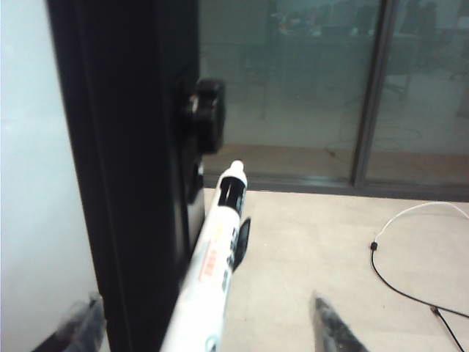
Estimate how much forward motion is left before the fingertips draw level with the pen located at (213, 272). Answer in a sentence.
The along-axis distance from the fingertips to the pen located at (213, 272) works out to 0.7 in.
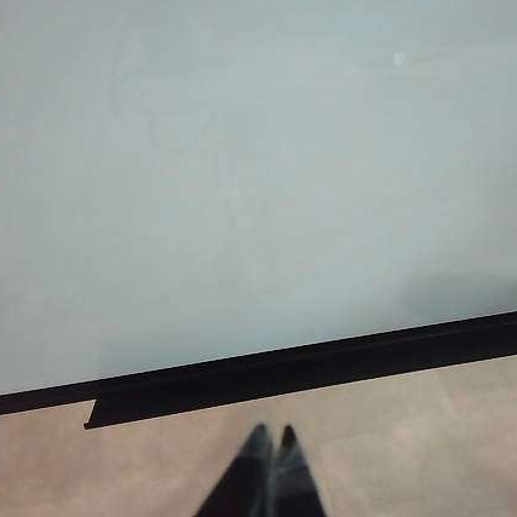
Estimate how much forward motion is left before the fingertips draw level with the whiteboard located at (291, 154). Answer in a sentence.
The along-axis distance from the fingertips to the whiteboard located at (291, 154) works out to 8.6 in.
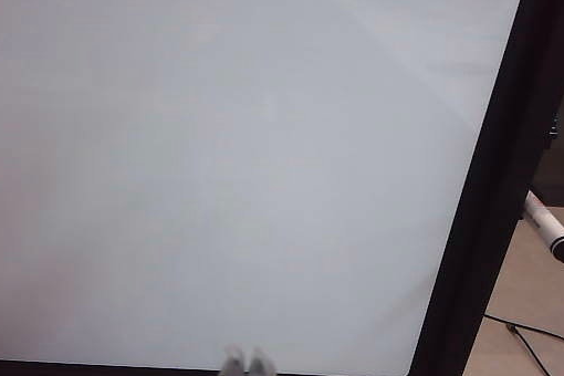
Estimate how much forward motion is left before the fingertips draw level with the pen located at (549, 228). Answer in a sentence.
The along-axis distance from the fingertips to the pen located at (549, 228) works out to 7.3 in.
